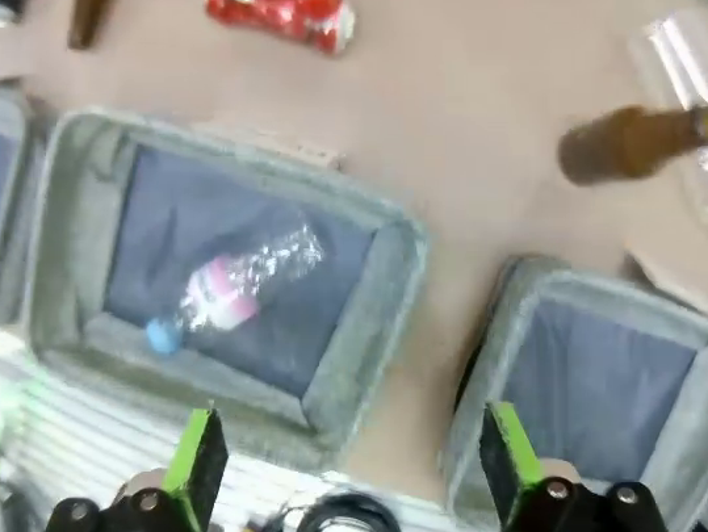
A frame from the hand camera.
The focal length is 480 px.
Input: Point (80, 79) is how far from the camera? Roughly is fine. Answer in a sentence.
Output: The image puts point (80, 79) at a depth of 397 millimetres.
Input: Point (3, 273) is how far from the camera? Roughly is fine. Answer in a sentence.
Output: The image puts point (3, 273) at a depth of 355 millimetres.
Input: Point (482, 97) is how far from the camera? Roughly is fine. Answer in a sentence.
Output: The image puts point (482, 97) at a depth of 386 millimetres.
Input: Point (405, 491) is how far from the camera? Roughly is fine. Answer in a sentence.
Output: The image puts point (405, 491) at a depth of 423 millimetres.
